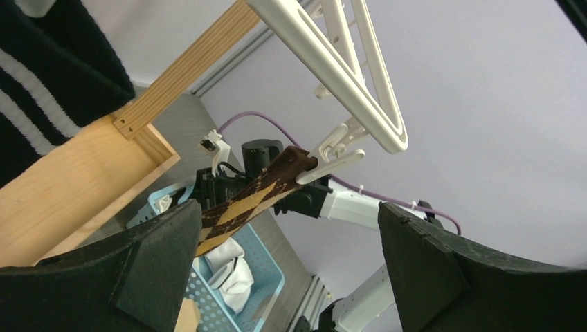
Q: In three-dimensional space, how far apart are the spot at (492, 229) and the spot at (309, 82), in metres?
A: Looks like 0.661 metres.
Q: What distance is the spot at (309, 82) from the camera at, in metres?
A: 0.908 metres, roughly.
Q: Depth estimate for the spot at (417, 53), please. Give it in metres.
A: Approximately 0.813 metres.
